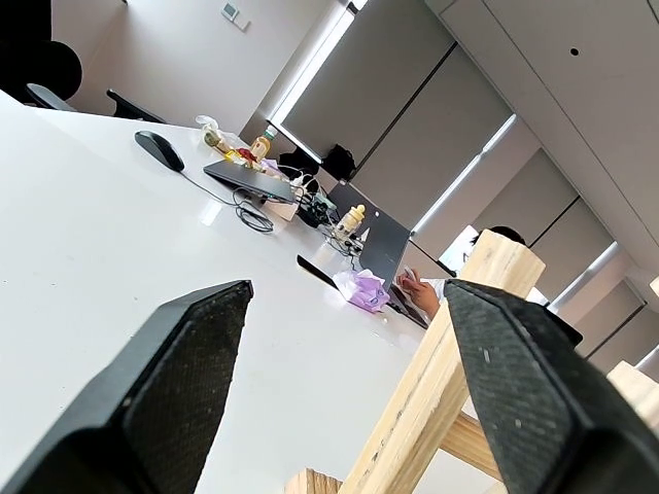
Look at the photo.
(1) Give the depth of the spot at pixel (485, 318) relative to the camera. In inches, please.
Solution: 3.0 in
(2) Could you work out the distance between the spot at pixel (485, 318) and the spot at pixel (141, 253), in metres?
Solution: 0.361 m
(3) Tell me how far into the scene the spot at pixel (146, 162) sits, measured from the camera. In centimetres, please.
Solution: 57.0 cm
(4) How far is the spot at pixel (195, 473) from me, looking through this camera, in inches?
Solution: 2.8 in
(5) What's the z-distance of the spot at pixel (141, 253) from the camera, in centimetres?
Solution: 33.6 cm
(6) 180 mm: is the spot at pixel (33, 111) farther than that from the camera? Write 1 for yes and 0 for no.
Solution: 1
